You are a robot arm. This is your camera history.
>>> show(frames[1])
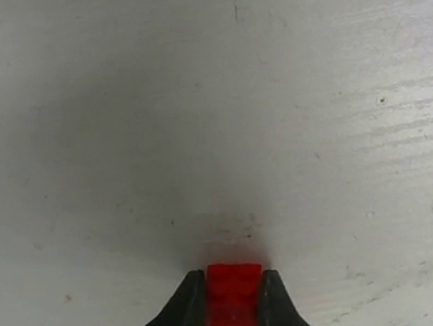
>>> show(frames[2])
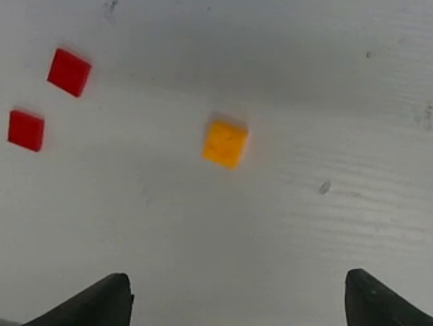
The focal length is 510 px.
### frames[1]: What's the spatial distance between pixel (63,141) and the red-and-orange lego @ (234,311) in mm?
In the real scene, pixel (63,141) and the red-and-orange lego @ (234,311) are separated by 62 mm, point to point.

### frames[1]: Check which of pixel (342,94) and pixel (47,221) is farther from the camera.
Comparing pixel (342,94) with pixel (47,221), the object at greater depth is pixel (47,221).

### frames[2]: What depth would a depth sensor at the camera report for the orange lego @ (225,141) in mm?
The orange lego @ (225,141) appears at a camera distance of 231 mm.

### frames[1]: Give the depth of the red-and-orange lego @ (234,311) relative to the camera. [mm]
The distance between the lens and the red-and-orange lego @ (234,311) is 136 mm.

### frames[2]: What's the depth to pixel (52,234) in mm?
The camera sees pixel (52,234) at a depth of 275 mm.

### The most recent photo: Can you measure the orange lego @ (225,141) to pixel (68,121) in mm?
Measured point to point, the orange lego @ (225,141) and pixel (68,121) are 76 mm apart.

